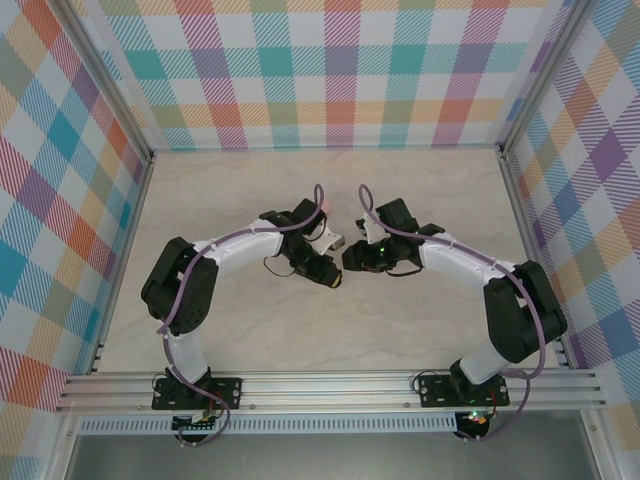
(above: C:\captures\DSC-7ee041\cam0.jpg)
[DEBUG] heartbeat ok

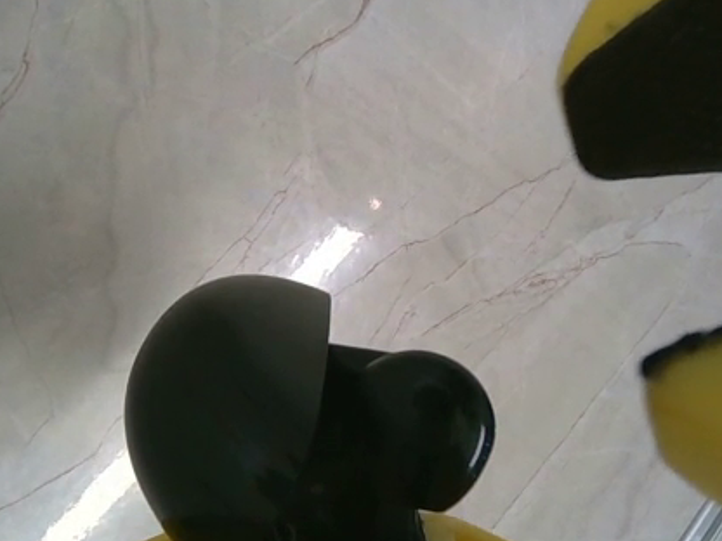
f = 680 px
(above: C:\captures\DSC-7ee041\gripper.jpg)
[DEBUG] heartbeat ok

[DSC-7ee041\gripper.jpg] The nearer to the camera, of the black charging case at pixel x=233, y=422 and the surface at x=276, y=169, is the black charging case at pixel x=233, y=422.
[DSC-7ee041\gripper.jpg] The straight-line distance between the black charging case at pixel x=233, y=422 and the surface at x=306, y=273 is 9 cm.
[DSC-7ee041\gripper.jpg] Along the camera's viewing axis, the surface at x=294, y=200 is 15 cm out.
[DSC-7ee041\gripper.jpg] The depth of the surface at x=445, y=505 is 7 cm.
